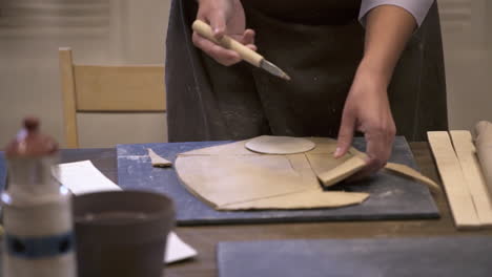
Q1. How far should the jaws open to grab the wooden stick @ (453, 180) (meters)? Format: JSON
A1. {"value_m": 0.04}

Q2. The wooden pottery tool @ (239, 49), length end to end (meters)? Format: JSON
A2. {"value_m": 0.20}

Q3. What would the round clay disc @ (280, 145) measure tip to tip (meters)? Format: JSON
A3. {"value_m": 0.14}

Q4. Can you estimate how long the rolled clay slab @ (271, 174) is (meters)? Format: JSON
A4. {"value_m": 0.43}

Q5. Compute the real length of the blue mat @ (199, 213). I need it in meters. Format: JSON
A5. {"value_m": 0.54}

Q6. distance camera the wooden pottery tool @ (239, 49)
I need it in meters. Format: JSON
A6. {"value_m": 1.98}

